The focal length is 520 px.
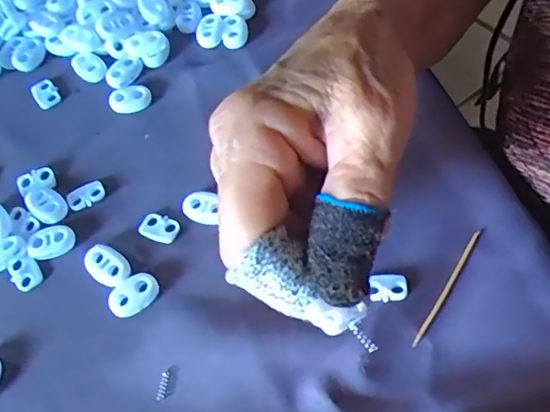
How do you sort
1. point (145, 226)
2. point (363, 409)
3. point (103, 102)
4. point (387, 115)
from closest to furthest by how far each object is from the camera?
point (387, 115)
point (363, 409)
point (145, 226)
point (103, 102)

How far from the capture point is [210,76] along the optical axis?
0.287 metres

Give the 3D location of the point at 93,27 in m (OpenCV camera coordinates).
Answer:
(-0.102, -0.101, 0.294)

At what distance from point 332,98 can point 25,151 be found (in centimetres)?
18.6

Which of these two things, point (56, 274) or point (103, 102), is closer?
point (56, 274)

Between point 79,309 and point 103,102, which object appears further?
point 103,102

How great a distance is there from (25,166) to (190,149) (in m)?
0.086

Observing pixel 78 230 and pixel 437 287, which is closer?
pixel 437 287

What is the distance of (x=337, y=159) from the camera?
16.2cm

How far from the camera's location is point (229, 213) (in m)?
0.160

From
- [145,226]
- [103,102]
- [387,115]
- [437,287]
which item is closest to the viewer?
[387,115]

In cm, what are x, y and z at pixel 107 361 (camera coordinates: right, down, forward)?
(-7.2, 6.7, 22.4)

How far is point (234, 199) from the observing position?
6.20 inches

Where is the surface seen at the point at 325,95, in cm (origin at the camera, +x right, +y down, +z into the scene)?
(1.6, -3.5, 16.6)

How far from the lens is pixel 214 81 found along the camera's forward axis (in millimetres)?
286

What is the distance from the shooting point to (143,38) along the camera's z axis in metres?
0.289

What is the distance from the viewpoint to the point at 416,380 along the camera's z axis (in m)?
0.210

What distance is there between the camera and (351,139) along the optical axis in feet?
0.520

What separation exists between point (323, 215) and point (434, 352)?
0.096m

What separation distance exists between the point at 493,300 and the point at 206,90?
0.584ft

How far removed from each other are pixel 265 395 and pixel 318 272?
0.260 ft

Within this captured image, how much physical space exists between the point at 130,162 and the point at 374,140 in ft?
0.499

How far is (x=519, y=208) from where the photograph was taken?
0.241 m
